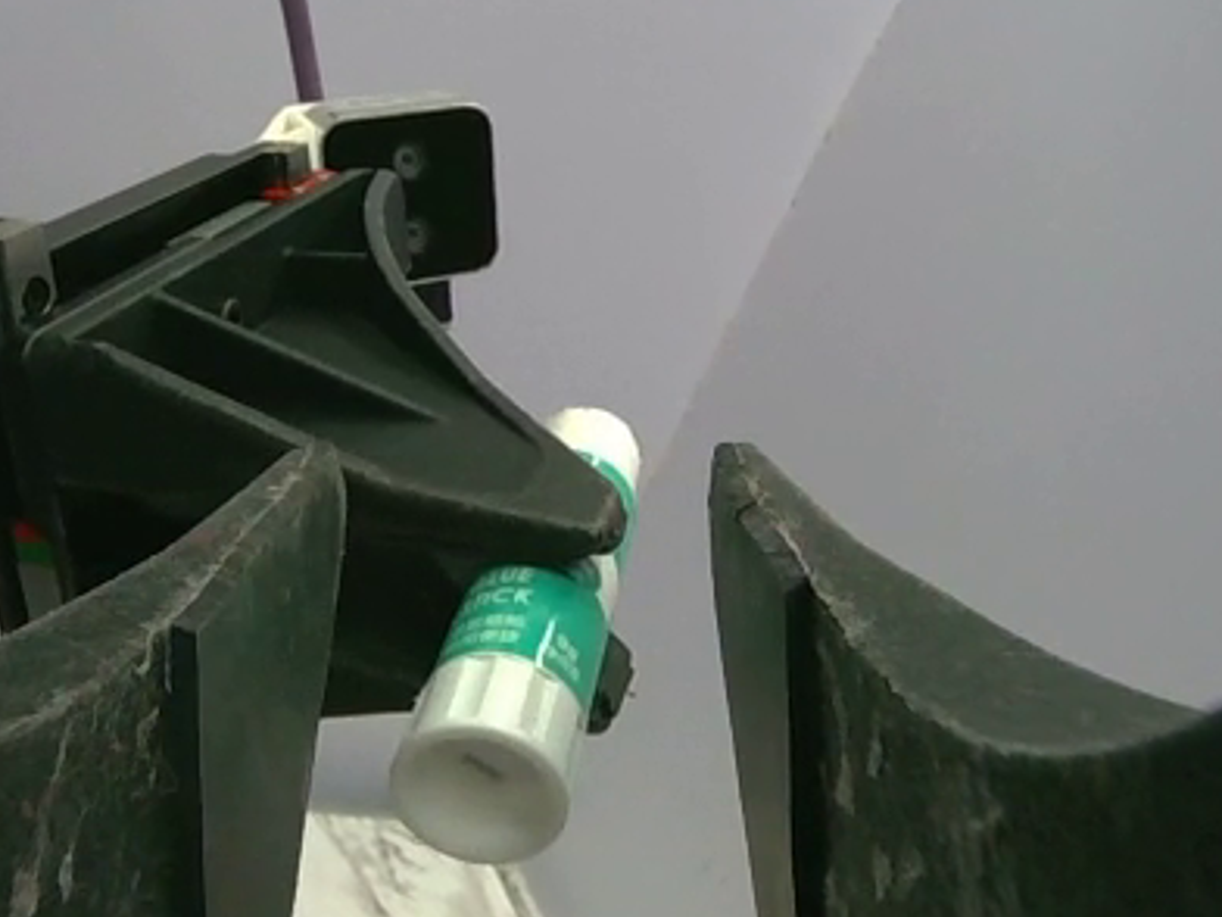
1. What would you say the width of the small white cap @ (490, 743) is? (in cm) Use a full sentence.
The width of the small white cap @ (490, 743) is 1.8 centimetres.
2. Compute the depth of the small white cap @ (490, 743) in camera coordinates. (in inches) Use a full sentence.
The small white cap @ (490, 743) is at a depth of 5.0 inches.
